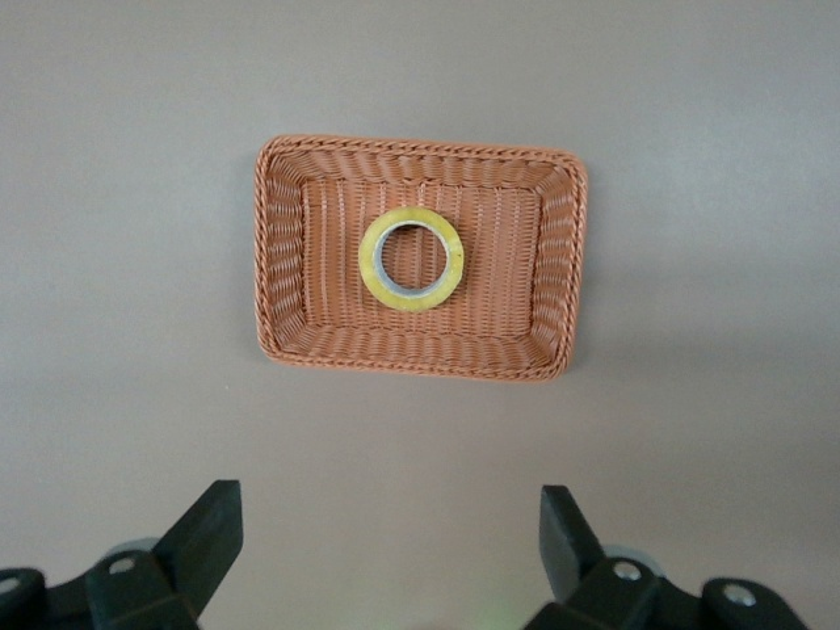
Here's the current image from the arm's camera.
**If you resized a life-size image of the brown basket at pixel column 515, row 200 to match the actual dimensions of the tape, would you be shrinking it?**
yes

**Would it be a mistake to say the tape is bigger than the brown basket at pixel column 515, row 200?**
yes

